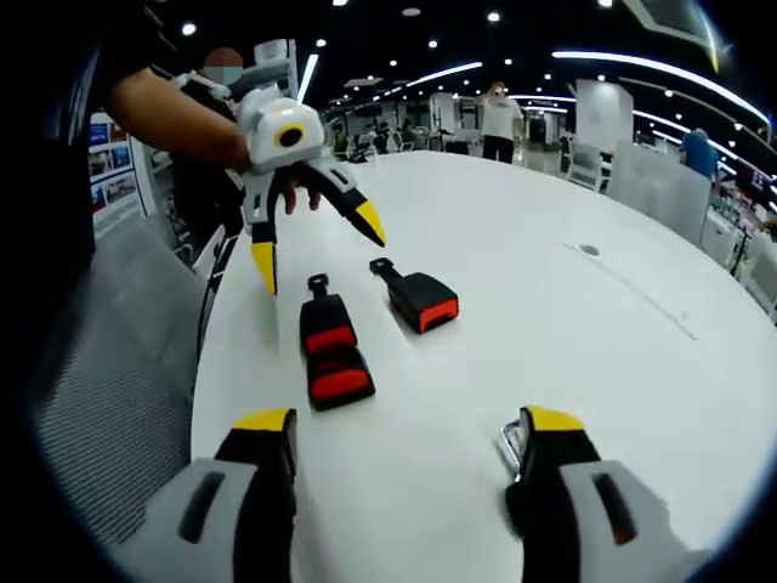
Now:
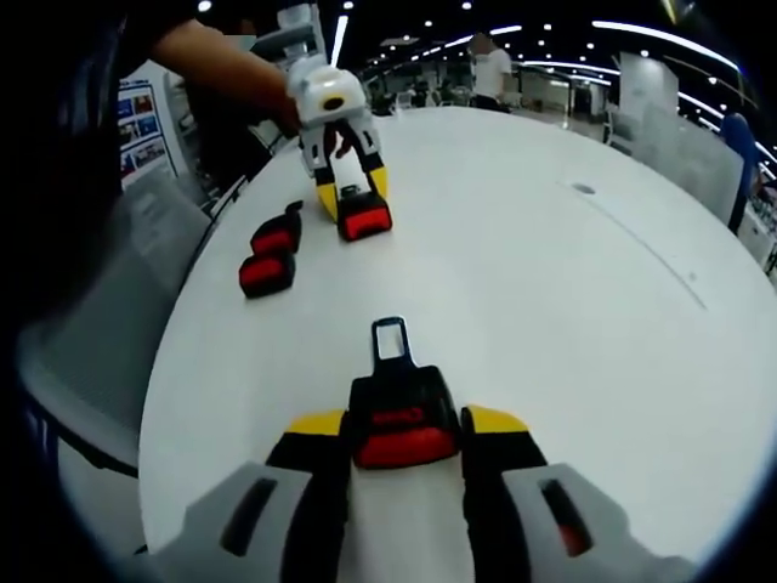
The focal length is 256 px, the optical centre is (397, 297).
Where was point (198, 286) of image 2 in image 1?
[220, 381]
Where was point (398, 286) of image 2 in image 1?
[491, 383]
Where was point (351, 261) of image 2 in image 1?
[429, 359]
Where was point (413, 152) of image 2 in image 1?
[419, 212]
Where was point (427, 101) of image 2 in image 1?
[389, 142]
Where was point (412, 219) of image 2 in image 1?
[466, 303]
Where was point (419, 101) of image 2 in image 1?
[380, 143]
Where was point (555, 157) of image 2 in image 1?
[549, 212]
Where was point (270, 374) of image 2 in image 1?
[398, 497]
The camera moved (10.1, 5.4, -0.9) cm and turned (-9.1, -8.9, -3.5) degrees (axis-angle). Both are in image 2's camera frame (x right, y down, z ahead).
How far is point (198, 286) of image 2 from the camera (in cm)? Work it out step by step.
Same point in image 1: (220, 381)
Lens distortion: too large to triangulate
Depth by eye: about 25.2 cm
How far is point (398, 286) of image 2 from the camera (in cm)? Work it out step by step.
Same point in image 1: (491, 383)
Lens distortion: too large to triangulate
Depth by eye: about 19.6 cm
